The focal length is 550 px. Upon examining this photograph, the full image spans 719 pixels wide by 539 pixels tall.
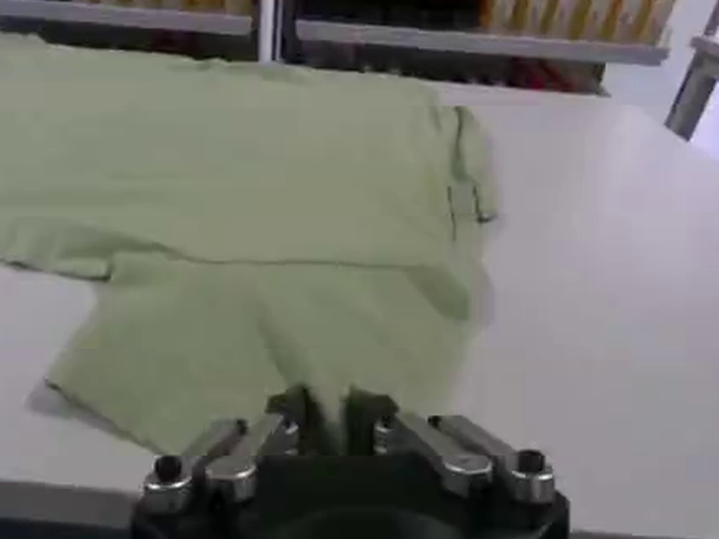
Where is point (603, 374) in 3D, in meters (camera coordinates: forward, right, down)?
(0.285, 0.122, 0.053)

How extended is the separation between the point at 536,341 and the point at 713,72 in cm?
122.1

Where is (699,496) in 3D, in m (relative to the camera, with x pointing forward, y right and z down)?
(0.232, 0.139, 0.093)

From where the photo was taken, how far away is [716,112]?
2.20 metres

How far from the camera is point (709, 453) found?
0.826 ft

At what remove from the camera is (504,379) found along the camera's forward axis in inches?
10.77

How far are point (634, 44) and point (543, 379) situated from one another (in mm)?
1288

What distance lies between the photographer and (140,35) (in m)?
1.32

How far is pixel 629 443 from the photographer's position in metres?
0.25

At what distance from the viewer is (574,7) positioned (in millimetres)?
1291

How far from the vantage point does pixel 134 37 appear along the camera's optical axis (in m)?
1.32

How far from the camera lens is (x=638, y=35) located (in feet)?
4.40

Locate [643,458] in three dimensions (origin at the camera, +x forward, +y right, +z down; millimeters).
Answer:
(245, 123, 82)

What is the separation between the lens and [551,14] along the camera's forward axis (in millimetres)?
1283
